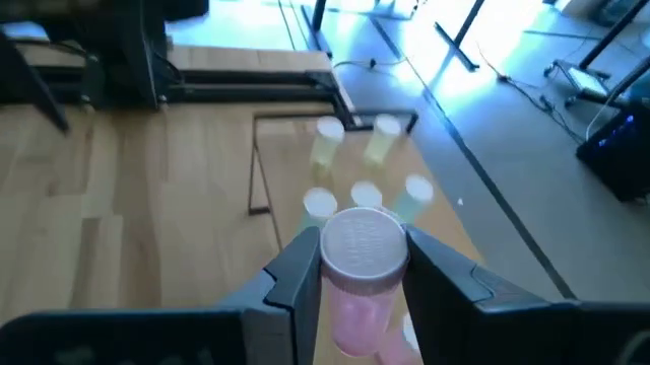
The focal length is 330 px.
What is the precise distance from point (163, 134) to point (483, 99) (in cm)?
250.4

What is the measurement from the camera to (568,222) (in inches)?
73.37

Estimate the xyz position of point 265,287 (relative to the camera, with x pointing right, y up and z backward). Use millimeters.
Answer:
(-13, -21, -65)

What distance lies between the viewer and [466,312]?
6.1cm

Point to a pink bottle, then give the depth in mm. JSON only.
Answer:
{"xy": [362, 274], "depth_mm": 89}

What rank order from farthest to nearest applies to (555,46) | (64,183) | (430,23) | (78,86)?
(555,46)
(430,23)
(78,86)
(64,183)

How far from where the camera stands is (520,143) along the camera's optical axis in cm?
224.7

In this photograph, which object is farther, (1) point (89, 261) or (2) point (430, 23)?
(2) point (430, 23)

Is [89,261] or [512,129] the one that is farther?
[512,129]

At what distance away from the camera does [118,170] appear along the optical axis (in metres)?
0.459

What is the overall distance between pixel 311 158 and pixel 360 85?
2.017 m

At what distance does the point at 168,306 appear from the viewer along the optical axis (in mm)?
368

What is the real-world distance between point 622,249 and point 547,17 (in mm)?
3469

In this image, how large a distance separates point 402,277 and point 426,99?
2.419 m

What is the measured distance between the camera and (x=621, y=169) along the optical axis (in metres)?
2.098

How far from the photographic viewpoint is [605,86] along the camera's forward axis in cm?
280.3

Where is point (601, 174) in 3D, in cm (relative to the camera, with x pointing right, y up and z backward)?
(182.2, 5.6, -220.3)

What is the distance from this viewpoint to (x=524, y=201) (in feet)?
6.192
